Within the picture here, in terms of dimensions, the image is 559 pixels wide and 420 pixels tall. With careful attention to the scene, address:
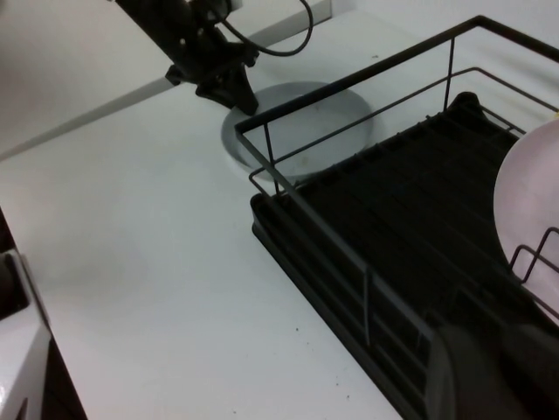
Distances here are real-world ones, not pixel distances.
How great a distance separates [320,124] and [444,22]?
9.24 inches

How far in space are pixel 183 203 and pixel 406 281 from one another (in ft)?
0.828

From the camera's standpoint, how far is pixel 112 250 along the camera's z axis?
0.544 m

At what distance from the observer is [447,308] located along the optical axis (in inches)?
17.17

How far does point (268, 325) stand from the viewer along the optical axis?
0.462 metres

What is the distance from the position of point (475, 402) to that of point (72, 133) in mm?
681

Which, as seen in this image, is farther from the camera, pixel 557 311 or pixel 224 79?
pixel 224 79

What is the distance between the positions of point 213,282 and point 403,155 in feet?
0.786

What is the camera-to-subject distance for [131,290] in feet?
1.666

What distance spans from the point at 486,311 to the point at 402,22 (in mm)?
457

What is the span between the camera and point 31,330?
0.477 m

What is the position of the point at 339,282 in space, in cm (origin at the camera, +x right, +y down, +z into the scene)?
(5.0, 4.9, 43.2)

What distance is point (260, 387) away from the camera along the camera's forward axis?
42.6cm

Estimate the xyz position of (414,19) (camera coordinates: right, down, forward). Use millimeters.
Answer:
(184, -271, 718)

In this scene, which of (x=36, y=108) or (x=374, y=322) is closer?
(x=374, y=322)

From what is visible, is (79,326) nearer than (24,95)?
Yes

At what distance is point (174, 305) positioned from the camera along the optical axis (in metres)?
0.490

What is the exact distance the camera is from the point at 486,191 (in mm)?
514

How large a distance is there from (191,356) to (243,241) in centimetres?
12.6

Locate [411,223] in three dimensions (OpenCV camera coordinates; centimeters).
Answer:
(12.6, 0.2, 49.9)

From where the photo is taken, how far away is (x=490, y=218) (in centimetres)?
49.1
